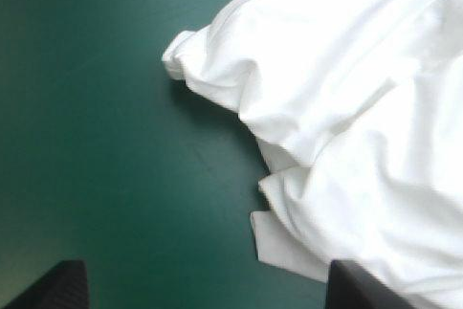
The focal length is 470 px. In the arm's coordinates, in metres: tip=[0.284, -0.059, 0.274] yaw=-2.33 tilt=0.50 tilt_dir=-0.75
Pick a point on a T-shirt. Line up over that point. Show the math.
T-shirt: at (382, 125)
Where the gripper would land: (210, 257)
Gap right in the picture ≈ 0.102 m
Gap up in the picture ≈ 0.077 m
Picture right, in the arm's axes = (cos(yaw), sin(yaw)) = (cos(-2.33), sin(-2.33)) = (-0.688, -0.725)
Picture up, in the arm's axes = (-sin(yaw), cos(yaw)) = (0.725, -0.688)
Move = gap right · picture right + gap up · picture up = 0.102 · (-0.688, -0.725) + 0.077 · (0.725, -0.688) = (-0.014, -0.127) m
Goal = tip + move = (0.284, -0.059) + (-0.014, -0.127) = (0.270, -0.186) m
Length of the move = √((-0.014)² + (-0.127)²) = 0.128 m
Lined up already (within 0.02 m)? 0.128 ≥ 0.02, so no
